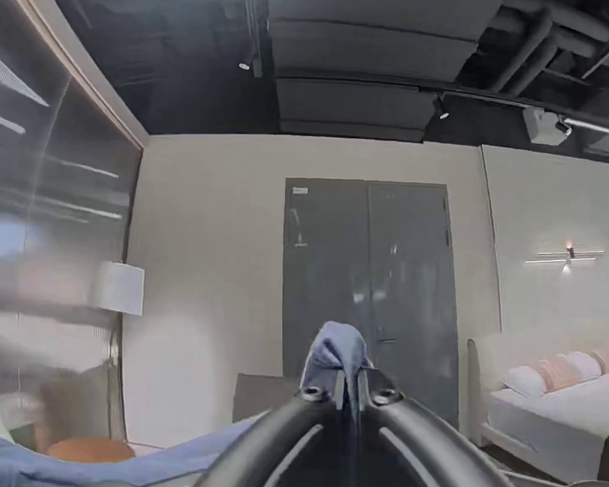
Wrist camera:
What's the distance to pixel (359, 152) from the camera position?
2.93 m or so.
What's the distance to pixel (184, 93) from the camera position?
3.09 m or so.
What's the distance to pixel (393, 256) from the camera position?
2.74 m or so.
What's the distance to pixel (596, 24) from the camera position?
1.82 m or so.
